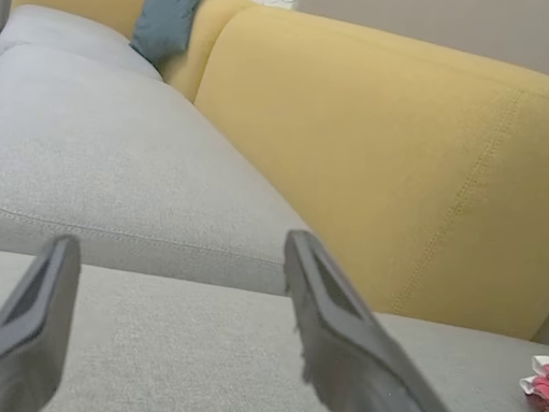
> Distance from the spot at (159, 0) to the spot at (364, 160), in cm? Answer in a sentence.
The estimated distance from the spot at (159, 0) to the spot at (364, 160) is 135.1 cm.
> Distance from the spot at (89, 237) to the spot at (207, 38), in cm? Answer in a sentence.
The estimated distance from the spot at (89, 237) to the spot at (207, 38) is 124.6 cm.
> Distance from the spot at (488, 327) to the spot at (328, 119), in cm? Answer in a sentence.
The estimated distance from the spot at (488, 327) to the spot at (328, 119) is 43.1 cm.
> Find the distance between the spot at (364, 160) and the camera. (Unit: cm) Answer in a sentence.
The range from the camera to the spot at (364, 160) is 87.9 cm.
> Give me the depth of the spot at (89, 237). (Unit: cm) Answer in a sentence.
The distance from the camera to the spot at (89, 237) is 59.4 cm.
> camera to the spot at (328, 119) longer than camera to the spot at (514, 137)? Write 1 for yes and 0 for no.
1
